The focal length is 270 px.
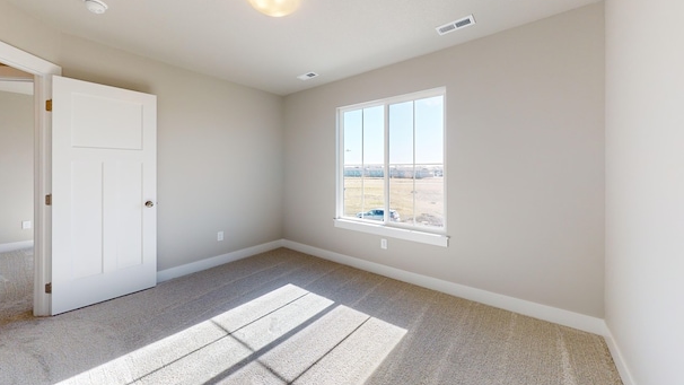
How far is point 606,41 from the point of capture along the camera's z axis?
204 centimetres

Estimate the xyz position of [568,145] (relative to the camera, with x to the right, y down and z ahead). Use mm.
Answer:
(1872, -389, 2239)

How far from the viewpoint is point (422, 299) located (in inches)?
109

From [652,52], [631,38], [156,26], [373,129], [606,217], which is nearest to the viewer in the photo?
[652,52]

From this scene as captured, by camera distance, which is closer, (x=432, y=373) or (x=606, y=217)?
(x=432, y=373)

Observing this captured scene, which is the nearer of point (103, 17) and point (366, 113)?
point (103, 17)

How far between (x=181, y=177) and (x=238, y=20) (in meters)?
2.05

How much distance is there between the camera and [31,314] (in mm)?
2443

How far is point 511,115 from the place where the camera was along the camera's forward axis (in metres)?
2.50

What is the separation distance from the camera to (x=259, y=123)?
4.29 metres

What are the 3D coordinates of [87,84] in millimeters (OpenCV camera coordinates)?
(-2423, -1028, 2585)

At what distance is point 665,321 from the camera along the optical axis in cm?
120

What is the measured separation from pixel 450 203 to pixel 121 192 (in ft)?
11.4

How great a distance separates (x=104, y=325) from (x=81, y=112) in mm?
1955

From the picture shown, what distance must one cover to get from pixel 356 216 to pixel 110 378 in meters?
2.88

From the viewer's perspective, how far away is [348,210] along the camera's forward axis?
3970 millimetres

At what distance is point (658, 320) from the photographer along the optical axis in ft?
4.16

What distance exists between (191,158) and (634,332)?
4352mm

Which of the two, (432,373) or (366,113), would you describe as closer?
(432,373)

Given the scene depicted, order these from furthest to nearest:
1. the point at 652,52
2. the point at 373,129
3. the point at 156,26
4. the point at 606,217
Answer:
the point at 373,129 → the point at 156,26 → the point at 606,217 → the point at 652,52

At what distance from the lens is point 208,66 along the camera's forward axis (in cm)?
334

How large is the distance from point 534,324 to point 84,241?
165 inches

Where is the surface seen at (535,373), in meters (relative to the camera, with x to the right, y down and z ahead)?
(1.26, 1.18, 1.74)
